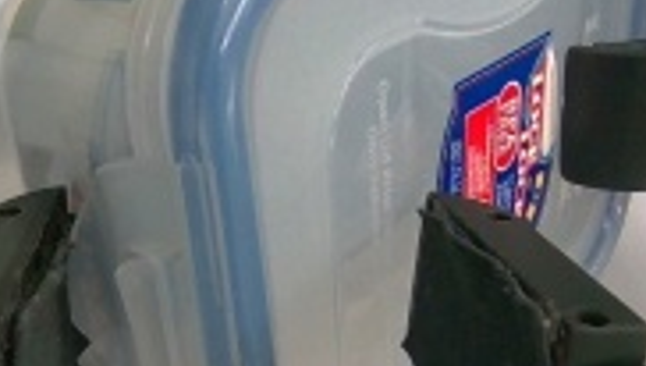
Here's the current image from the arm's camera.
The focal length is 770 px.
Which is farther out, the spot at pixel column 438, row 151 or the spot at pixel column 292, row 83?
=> spot at pixel column 438, row 151
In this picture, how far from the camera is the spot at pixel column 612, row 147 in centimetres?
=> 11.2
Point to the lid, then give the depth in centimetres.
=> column 328, row 158, 9.0 cm
